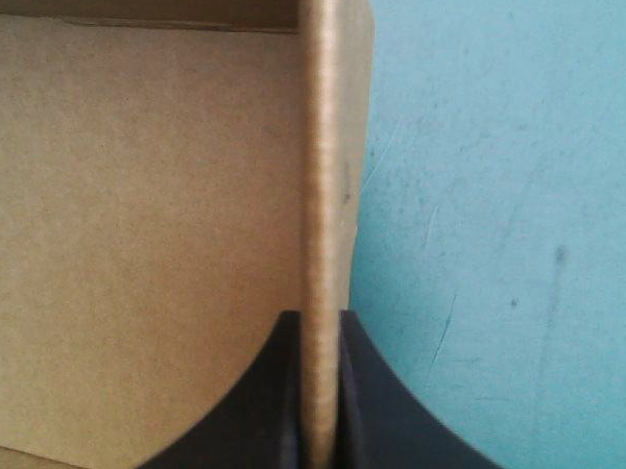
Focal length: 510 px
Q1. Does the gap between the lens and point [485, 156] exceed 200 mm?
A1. yes

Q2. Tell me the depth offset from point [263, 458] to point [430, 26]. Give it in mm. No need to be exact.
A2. About 248 mm further away.

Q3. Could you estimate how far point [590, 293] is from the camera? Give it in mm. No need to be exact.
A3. Point [590, 293] sits about 292 mm away.

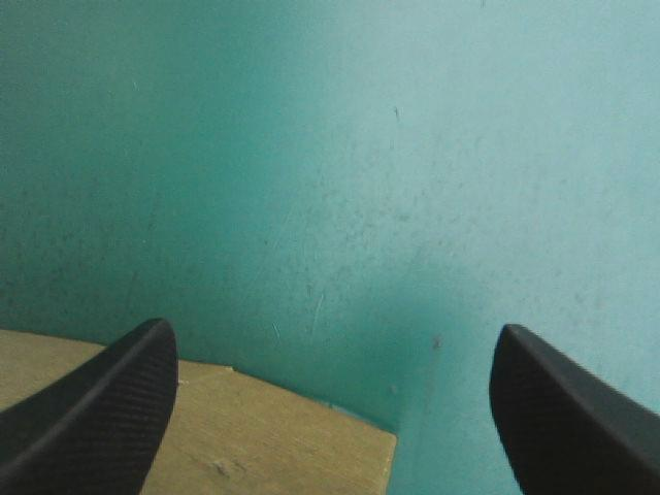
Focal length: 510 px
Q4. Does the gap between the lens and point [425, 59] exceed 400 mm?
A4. no

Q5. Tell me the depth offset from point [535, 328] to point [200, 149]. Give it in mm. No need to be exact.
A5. About 49 mm further away.

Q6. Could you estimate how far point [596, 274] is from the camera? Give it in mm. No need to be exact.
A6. Point [596, 274] sits about 287 mm away.

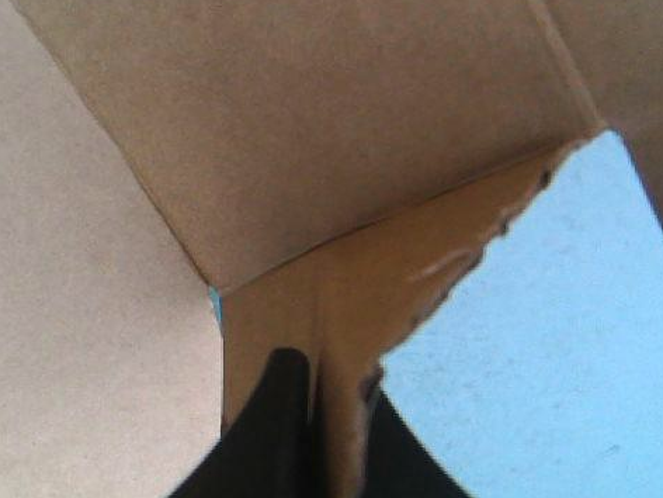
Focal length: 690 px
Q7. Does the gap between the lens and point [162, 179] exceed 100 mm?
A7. yes

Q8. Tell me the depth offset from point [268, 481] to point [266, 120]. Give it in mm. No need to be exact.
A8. About 116 mm further away.

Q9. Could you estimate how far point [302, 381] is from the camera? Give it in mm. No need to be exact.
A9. Point [302, 381] sits about 106 mm away.

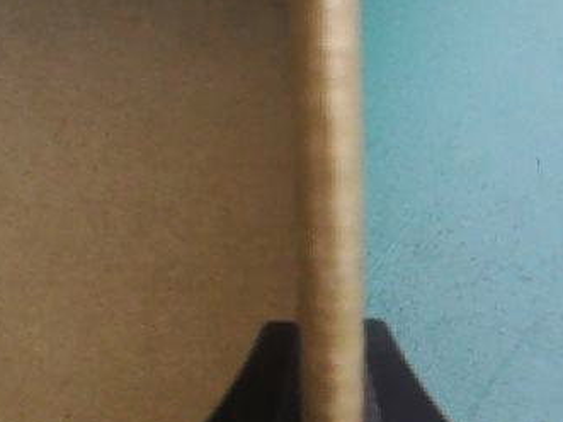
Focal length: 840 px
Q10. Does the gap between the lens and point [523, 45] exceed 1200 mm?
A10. no

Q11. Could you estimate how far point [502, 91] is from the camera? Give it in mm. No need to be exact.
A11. Point [502, 91] sits about 487 mm away.

